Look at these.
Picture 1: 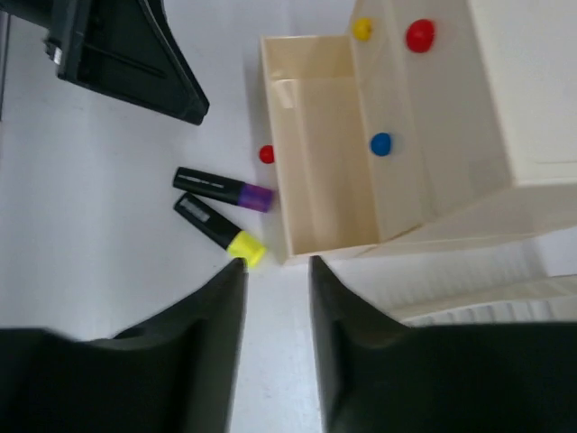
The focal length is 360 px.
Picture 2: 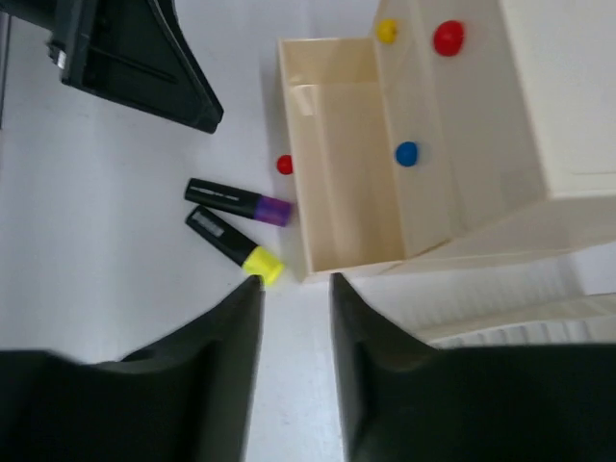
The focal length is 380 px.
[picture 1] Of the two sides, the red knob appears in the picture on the right.
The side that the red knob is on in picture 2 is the right.
